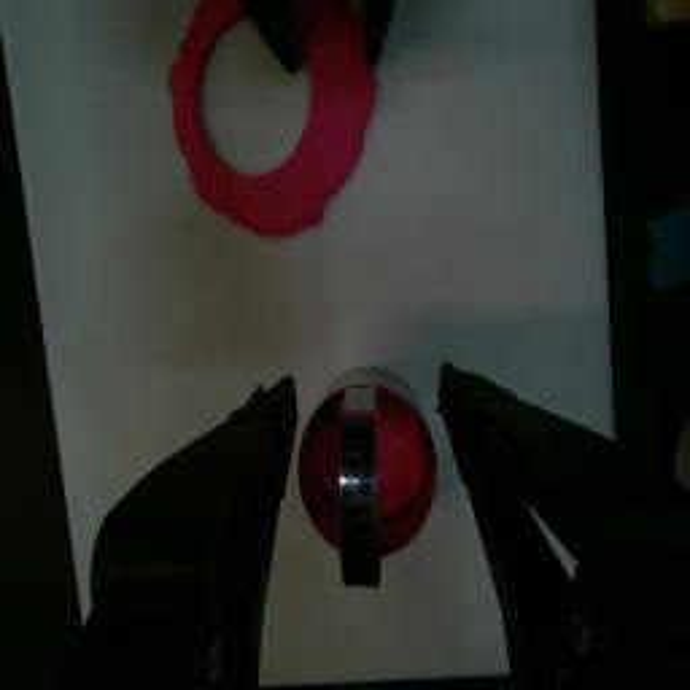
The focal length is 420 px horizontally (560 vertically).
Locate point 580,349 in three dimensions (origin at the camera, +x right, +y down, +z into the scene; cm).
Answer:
(9.2, 0.1, 16.2)

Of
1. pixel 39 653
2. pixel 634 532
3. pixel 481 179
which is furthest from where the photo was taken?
pixel 39 653

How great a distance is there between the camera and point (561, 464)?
8.3cm

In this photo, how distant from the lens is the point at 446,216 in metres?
0.16

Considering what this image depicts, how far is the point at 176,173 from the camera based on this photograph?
172 millimetres

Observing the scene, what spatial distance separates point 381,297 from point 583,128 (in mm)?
89

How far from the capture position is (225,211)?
17.0 centimetres

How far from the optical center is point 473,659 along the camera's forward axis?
0.17 m

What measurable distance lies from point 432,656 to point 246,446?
127 millimetres

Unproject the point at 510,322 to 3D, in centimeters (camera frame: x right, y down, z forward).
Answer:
(6.5, -0.7, 16.4)

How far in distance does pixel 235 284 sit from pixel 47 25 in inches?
4.41

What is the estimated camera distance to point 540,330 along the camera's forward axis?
0.16 meters

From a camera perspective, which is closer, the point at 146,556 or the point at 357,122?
the point at 146,556

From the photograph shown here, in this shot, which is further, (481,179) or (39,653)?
(39,653)

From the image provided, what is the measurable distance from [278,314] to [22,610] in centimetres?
16.0

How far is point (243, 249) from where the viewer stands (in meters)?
0.17

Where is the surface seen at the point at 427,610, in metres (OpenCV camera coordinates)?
(0.035, 0.083, 0.175)

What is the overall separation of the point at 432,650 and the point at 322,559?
54 millimetres

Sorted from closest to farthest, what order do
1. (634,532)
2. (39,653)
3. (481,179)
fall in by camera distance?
(634,532)
(481,179)
(39,653)

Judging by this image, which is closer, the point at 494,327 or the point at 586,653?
the point at 586,653

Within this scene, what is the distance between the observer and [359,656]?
179 millimetres

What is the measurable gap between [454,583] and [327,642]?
5.7cm

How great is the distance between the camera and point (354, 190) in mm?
166
